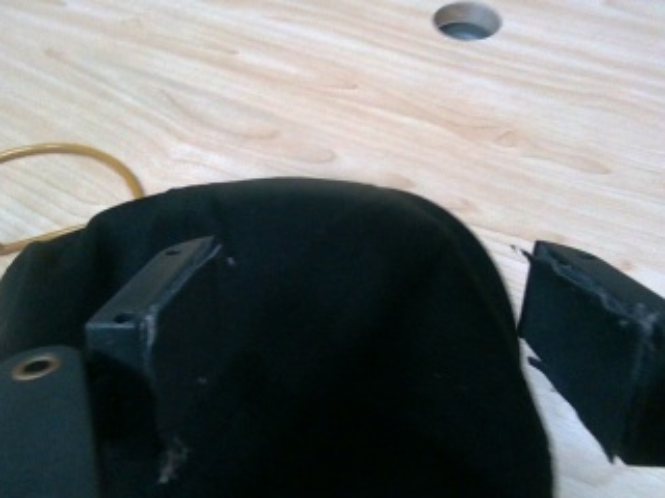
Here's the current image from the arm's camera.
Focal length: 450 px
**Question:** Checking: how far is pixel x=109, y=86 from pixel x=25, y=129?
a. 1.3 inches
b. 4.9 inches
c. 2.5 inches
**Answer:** c

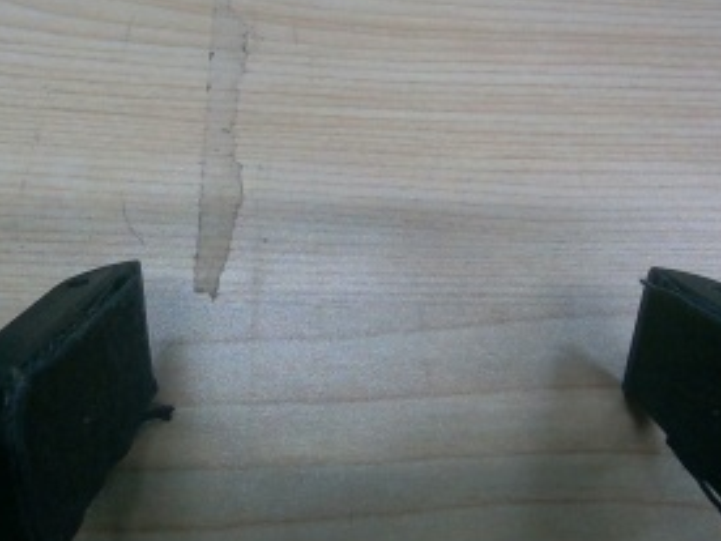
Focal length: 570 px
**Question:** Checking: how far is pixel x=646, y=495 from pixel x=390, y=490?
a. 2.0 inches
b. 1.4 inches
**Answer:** a

